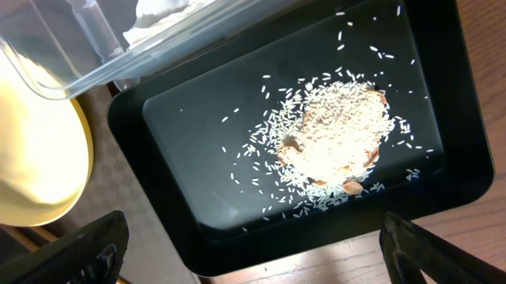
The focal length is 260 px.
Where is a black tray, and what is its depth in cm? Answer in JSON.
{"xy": [168, 113], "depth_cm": 24.7}
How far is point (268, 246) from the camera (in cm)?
25.1
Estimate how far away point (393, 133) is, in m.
0.23
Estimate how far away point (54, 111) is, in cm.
25.7
